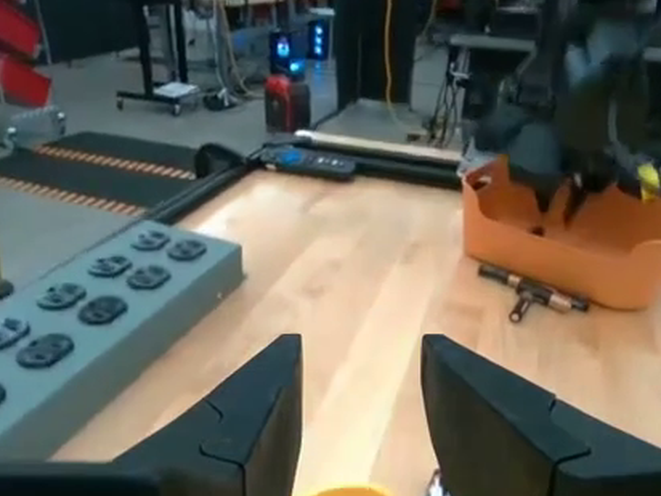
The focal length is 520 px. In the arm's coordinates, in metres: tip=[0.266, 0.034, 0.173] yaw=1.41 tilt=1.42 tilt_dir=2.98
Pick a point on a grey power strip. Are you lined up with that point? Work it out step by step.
Grey power strip: pixel (58, 378)
Spot straight below the gripper: below the picture
Error right in the picture ~ -0.169 m
Error up in the picture ~ 0.157 m
Picture right, in the arm's axes = (cos(yaw), sin(yaw)) = (cos(1.41), sin(1.41)) = (0.160, 0.987)
Picture up, in the arm's axes = (-sin(yaw), cos(yaw)) = (-0.987, 0.160)
Move = error right * picture right + error up * picture up = -0.169 * (0.160, 0.987) + 0.157 * (-0.987, 0.160) = (-0.182, -0.142) m
Goal = tip + move = (0.266, 0.034) + (-0.182, -0.142) = (0.084, -0.108) m
Length of the move = sqrt((-0.182)**2 + (-0.142)**2) = 0.231 m
Lined up (within 0.02 m)? 0.231 >= 0.02, so no
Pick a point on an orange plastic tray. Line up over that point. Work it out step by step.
Orange plastic tray: pixel (604, 256)
Spot straight below the gripper: below the picture
Error right in the picture ~ 0.230 m
Error up in the picture ~ 0.307 m
Picture right, in the arm's axes = (cos(yaw), sin(yaw)) = (cos(1.41), sin(1.41)) = (0.160, 0.987)
Picture up, in the arm's axes = (-sin(yaw), cos(yaw)) = (-0.987, 0.160)
Move = error right * picture right + error up * picture up = 0.230 * (0.160, 0.987) + 0.307 * (-0.987, 0.160) = (-0.266, 0.276) m
Goal = tip + move = (0.266, 0.034) + (-0.266, 0.276) = (0.000, 0.310) m
Length of the move = sqrt((-0.266)**2 + 0.276**2) = 0.383 m
Lined up to begin with (within 0.02 m)? 0.383 >= 0.02, so no
